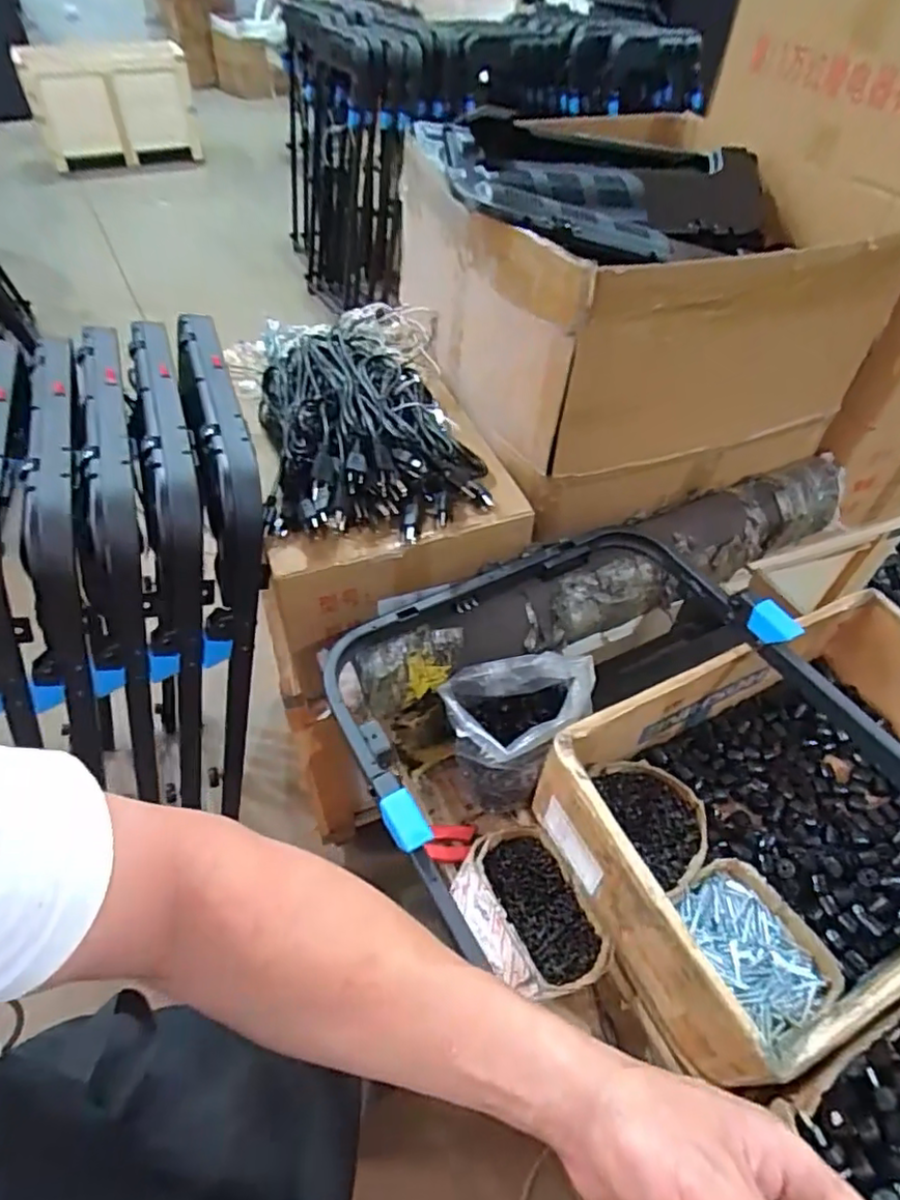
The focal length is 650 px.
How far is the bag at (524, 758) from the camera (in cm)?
83.1
